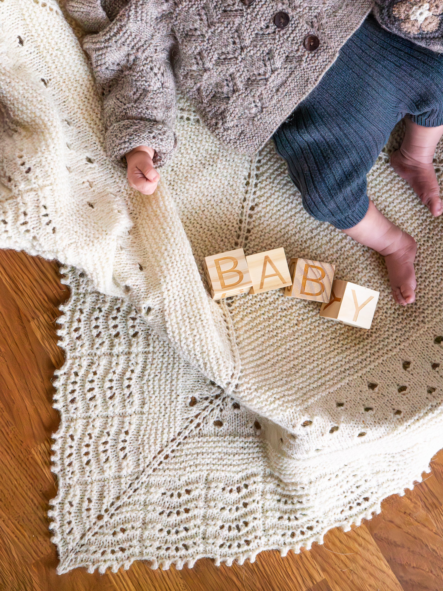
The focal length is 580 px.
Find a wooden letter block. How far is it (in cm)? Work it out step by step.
Location: (351, 304)
Opposite edges: (323, 304), (375, 307)
Apparent size = √((375 − 323)² + (307 − 304)²) = 52 px
True size ≈ 6.0 cm
Depth = focal length × true size / apparent size = 580 × 6.0 / 52 = 66.9 cm
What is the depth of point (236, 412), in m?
0.692
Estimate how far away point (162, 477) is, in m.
0.669
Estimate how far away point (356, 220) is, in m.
0.657
